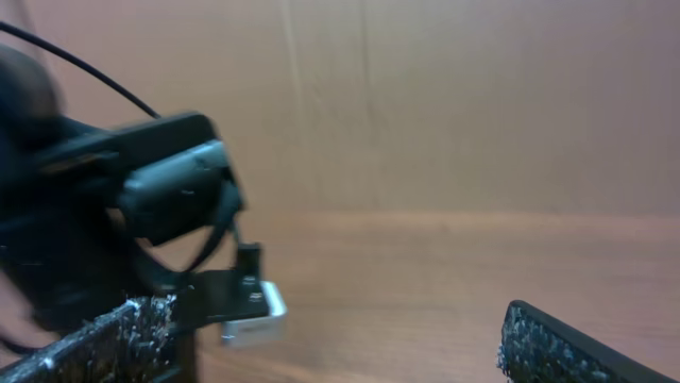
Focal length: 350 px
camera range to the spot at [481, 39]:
516 mm
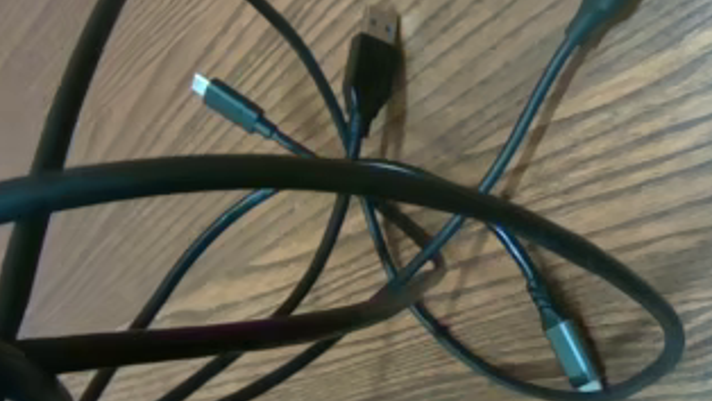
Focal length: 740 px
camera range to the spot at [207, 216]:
375 mm
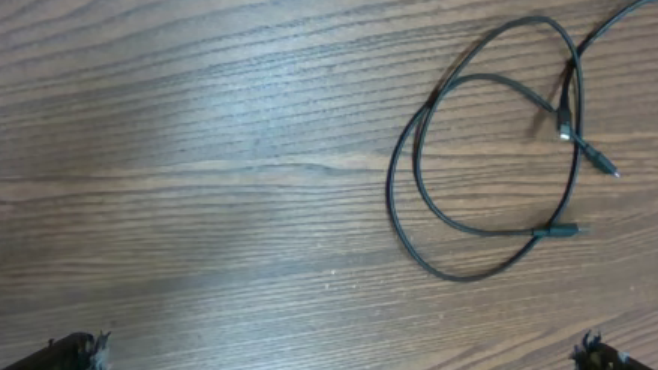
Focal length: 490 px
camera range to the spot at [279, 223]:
333 mm
